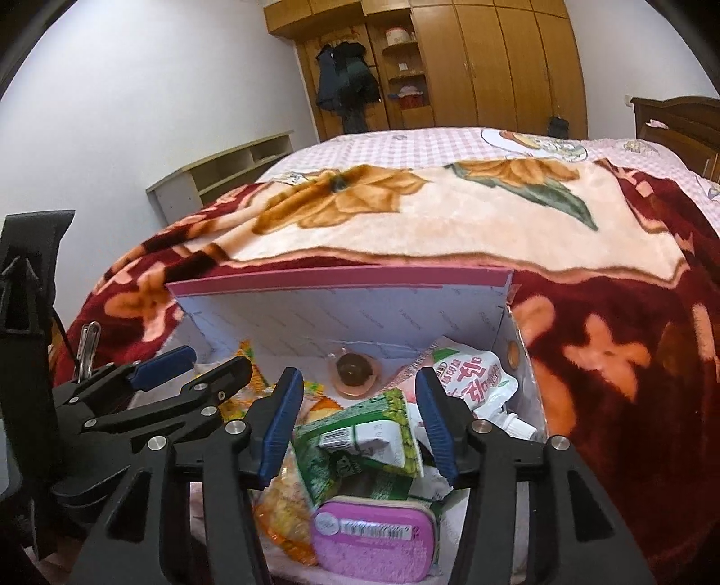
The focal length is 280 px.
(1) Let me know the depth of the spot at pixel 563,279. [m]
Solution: 0.244 metres
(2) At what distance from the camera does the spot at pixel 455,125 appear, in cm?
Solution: 210.0 centimetres
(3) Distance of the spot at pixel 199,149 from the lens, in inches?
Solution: 55.8 inches
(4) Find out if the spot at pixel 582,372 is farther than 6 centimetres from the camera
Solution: yes
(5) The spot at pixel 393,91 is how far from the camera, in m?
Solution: 2.360 metres
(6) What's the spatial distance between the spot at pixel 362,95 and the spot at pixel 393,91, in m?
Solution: 0.355 metres
